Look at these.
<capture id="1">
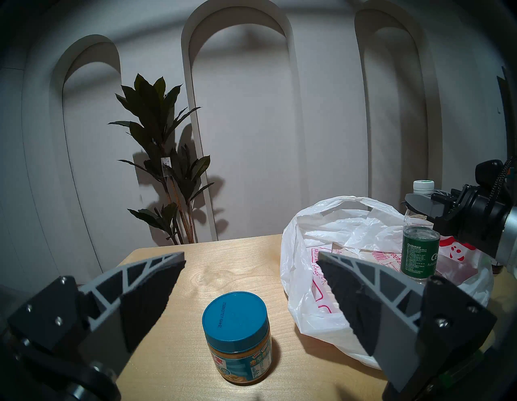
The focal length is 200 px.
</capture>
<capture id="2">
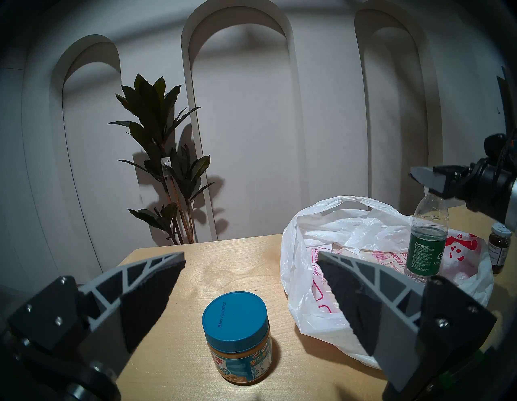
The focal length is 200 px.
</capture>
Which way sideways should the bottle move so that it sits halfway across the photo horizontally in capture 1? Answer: Left.
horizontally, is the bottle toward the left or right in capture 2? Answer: Right.
